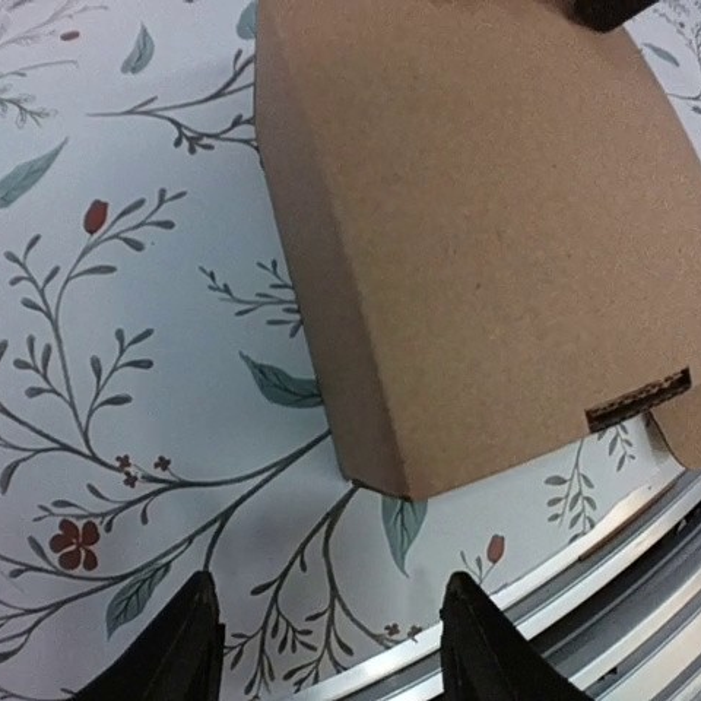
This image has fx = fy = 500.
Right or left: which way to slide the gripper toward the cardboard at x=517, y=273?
Right.

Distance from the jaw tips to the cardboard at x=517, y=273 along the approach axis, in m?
Approximately 0.017 metres.

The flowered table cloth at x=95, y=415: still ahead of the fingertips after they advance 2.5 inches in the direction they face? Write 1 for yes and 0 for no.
0

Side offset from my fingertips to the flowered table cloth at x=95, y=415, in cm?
Left 6.6 centimetres.

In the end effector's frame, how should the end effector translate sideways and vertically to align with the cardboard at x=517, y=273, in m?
Right 0.032 metres and up 0.063 metres.

